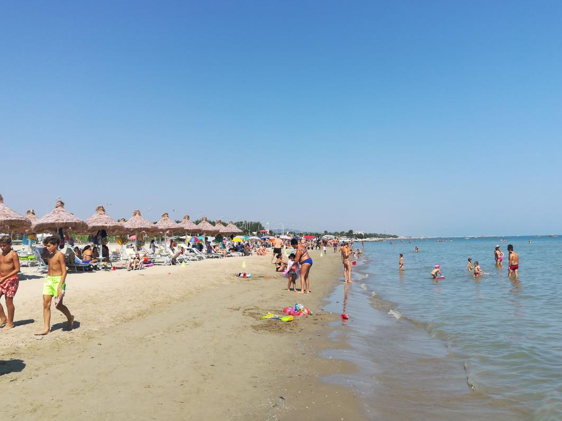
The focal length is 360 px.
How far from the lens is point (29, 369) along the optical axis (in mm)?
4292

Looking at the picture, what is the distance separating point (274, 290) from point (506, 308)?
21.9 ft

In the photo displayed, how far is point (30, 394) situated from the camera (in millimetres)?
3640

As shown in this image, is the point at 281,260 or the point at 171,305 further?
the point at 281,260

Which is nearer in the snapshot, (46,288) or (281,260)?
(46,288)

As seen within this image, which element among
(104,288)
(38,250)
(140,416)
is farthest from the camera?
(38,250)

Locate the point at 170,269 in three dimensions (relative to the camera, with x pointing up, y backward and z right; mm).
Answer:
(-2571, -16002, -4803)

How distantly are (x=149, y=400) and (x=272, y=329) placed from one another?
3.30 metres

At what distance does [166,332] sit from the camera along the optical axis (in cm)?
602

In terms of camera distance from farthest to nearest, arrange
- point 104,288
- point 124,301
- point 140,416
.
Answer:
point 104,288
point 124,301
point 140,416

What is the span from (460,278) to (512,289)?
12.8 feet

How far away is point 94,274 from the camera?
45.2 ft

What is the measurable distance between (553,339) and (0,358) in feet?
29.4

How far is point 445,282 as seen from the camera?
53.0 feet

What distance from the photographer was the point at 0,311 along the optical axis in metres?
5.90

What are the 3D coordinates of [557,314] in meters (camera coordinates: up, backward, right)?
(-2.65, -9.01, 7.03)

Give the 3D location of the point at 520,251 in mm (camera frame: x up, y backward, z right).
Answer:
(-5856, -50673, 34123)

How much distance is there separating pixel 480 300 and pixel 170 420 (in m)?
10.7

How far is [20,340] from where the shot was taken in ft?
17.5

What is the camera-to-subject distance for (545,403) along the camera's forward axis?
13.5ft

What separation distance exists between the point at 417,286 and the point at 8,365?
13912 mm

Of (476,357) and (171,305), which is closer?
(476,357)

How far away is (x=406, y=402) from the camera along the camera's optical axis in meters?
4.08
